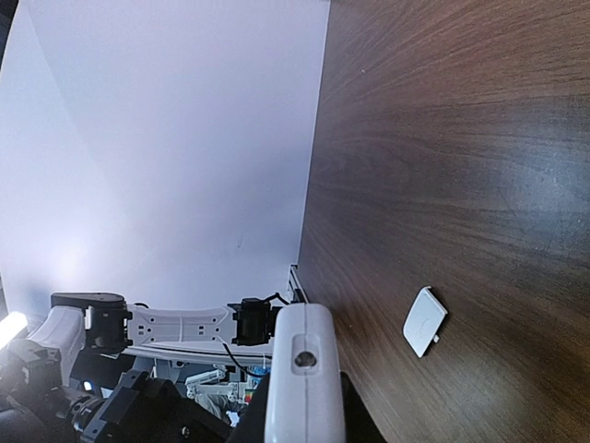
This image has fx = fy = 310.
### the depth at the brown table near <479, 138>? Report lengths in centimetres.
18.1cm, roughly.

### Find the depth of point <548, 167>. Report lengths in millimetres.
Close to 125mm.

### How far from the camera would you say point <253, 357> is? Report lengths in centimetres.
I'd say 81.4cm.

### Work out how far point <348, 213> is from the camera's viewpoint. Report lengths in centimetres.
I'd estimate 43.1cm.

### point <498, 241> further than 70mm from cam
yes

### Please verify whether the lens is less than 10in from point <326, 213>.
no

